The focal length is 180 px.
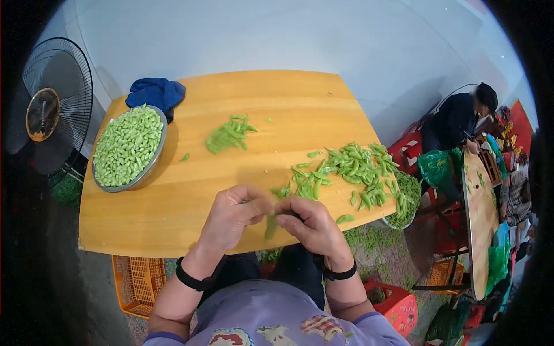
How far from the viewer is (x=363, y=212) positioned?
393mm

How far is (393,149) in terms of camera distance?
157.7cm

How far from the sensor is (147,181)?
347 millimetres

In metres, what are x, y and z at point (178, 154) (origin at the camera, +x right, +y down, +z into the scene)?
(-0.239, -0.046, 0.400)

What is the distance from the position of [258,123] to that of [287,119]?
0.087m

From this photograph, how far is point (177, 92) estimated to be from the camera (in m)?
0.471

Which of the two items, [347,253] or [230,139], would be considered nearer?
[347,253]

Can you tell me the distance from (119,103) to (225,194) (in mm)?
679

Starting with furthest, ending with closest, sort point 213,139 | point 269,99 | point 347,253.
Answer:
point 269,99 → point 213,139 → point 347,253

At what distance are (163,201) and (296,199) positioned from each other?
0.951 feet

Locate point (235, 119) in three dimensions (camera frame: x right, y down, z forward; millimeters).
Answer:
(-102, -142, 450)

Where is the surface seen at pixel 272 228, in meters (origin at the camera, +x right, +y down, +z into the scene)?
(-0.002, 0.082, 0.250)

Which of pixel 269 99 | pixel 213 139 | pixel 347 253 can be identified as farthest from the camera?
pixel 269 99

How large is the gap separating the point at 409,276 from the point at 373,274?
0.433 meters

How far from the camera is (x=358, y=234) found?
1105 millimetres

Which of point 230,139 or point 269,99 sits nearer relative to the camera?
point 230,139

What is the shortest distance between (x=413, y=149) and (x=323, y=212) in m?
1.764

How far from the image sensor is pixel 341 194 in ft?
1.336

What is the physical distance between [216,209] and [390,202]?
1.489 feet

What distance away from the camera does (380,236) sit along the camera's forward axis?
110.6cm

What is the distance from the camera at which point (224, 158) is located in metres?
0.412

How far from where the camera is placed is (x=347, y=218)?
0.378 meters
